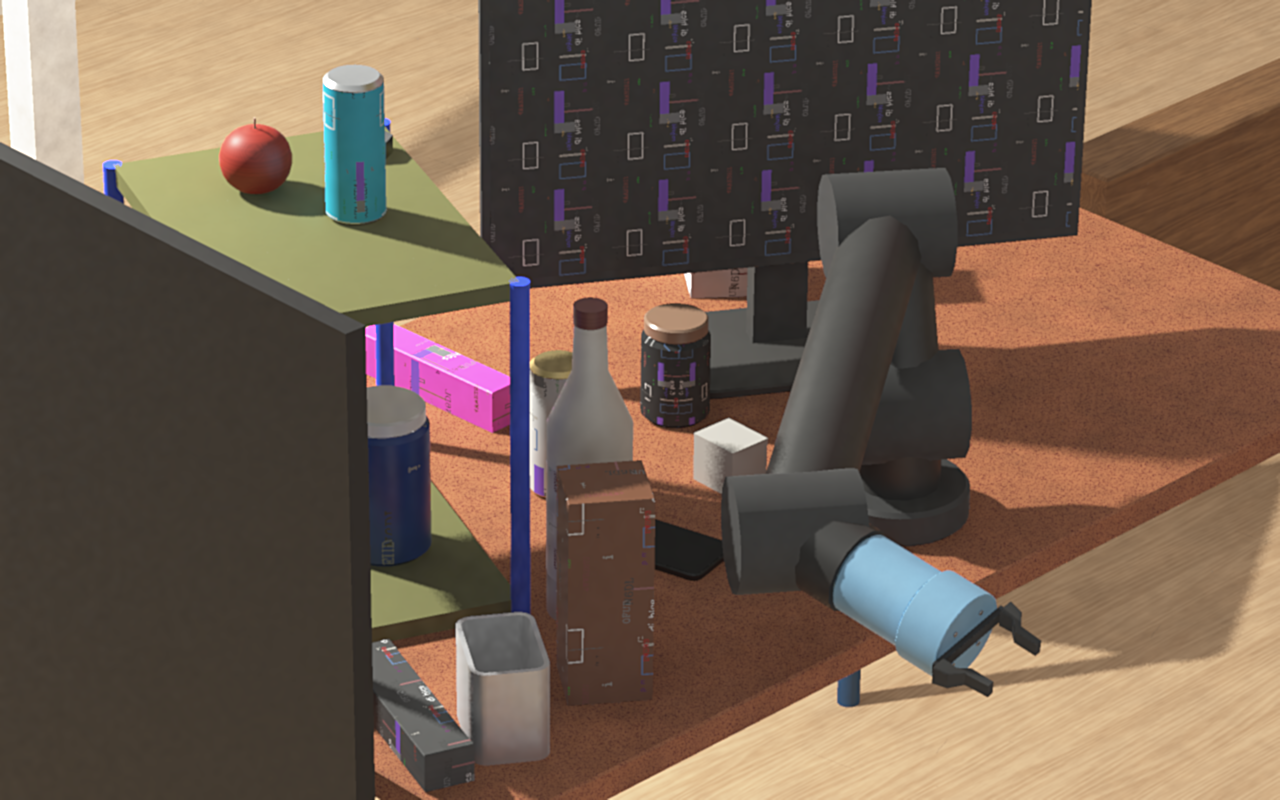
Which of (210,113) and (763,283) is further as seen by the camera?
(210,113)

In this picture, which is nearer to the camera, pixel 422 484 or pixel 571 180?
pixel 422 484

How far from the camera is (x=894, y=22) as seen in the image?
4.38 metres

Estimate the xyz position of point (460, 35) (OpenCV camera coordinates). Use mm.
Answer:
(-287, -583, 7334)

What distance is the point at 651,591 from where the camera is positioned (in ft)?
12.79

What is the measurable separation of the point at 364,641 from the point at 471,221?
3.20m

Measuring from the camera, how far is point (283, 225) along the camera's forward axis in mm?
4012

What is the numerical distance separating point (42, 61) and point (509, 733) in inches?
89.25

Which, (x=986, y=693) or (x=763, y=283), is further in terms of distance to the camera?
(x=763, y=283)

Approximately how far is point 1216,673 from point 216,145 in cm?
203.1

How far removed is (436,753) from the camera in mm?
3802

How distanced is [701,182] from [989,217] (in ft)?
0.99

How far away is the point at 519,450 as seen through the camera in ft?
13.07

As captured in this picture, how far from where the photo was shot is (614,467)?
390.3cm

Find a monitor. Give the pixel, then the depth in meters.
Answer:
[754, 134], 4.406 meters

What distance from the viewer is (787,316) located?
4519mm

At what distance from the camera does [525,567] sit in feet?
13.26

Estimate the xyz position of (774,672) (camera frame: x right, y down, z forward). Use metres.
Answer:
(0.117, 0.237, 3.991)
